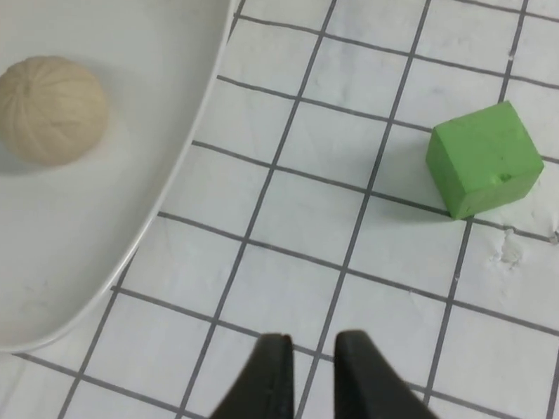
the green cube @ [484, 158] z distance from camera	26.4 centimetres
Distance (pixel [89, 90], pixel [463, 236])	18.2 centimetres
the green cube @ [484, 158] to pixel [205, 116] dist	14.0 centimetres
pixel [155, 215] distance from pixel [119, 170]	3.6 centimetres
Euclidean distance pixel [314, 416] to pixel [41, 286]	13.2 centimetres
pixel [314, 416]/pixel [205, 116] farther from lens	pixel [205, 116]
